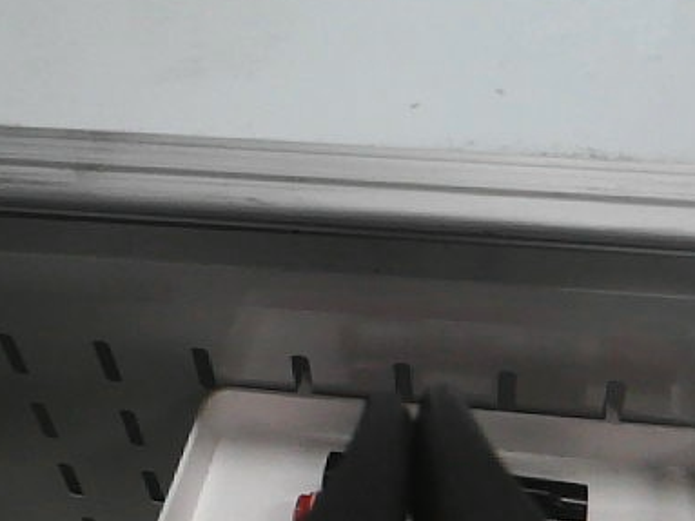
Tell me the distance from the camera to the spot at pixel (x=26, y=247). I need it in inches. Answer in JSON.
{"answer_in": 12.8}

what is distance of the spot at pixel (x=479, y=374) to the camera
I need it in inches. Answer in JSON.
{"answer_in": 13.3}

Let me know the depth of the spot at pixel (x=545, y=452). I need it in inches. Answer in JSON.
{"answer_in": 13.6}

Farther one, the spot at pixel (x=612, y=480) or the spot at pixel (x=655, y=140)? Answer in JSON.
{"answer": "spot at pixel (x=612, y=480)"}

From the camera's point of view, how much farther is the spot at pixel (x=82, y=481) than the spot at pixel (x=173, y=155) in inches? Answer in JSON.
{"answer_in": 7.6}

